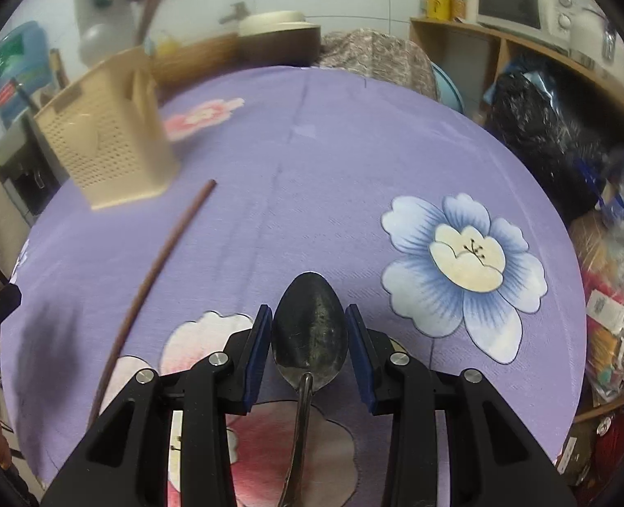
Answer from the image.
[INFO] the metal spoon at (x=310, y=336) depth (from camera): 10.2 centimeters
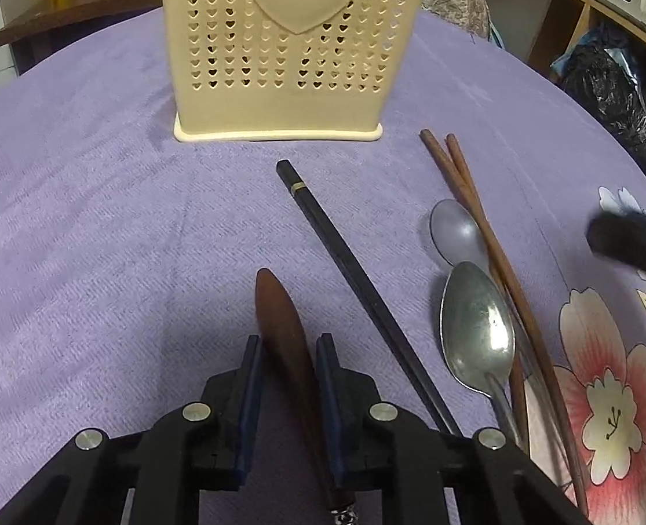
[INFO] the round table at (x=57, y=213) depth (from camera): 14.4 centimeters
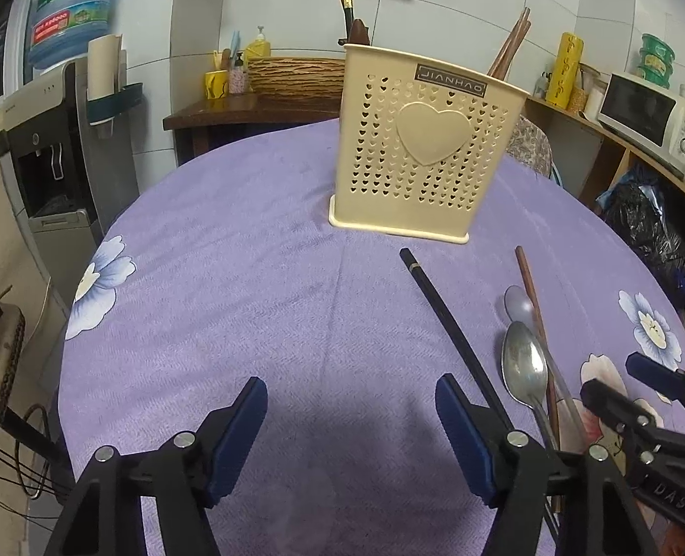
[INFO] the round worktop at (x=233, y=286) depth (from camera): 19.3 centimeters
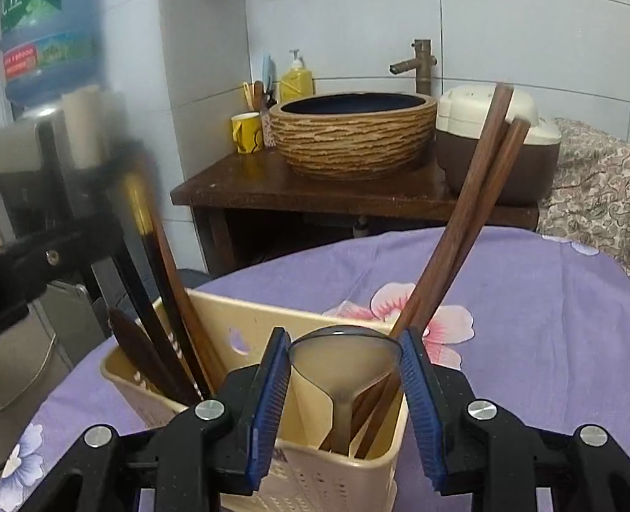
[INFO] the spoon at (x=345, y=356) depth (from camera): 11.9 centimeters
